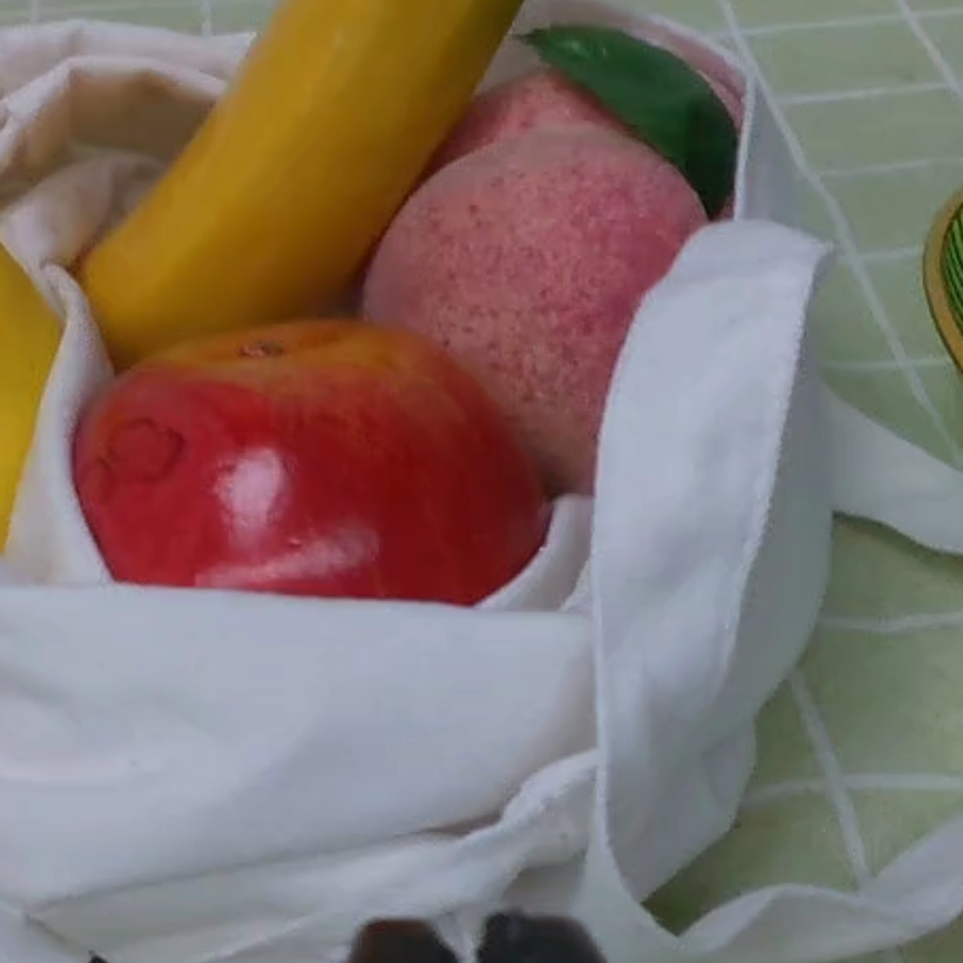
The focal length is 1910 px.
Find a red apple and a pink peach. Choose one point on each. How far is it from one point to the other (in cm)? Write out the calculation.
Red apple: pixel (305, 464), depth ~ 25.2 cm
Pink peach: pixel (525, 252), depth ~ 29.3 cm
Offset in the image plane ~ 4.7 cm
Depth offset = 29.3 - 25.2 = 4.1 cm
Total distance = sqrt(offset in the image plane**2 + depth offset**2) = sqrt(4.7**2 + 4.1**2) = 6.2 cm
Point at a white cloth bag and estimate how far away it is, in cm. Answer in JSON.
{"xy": [252, 750], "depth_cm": 23.8}
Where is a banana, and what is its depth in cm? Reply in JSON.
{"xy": [346, 66], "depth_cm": 29.5}
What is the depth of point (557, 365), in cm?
28.8
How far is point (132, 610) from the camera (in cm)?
24.1
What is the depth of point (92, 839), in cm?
24.3
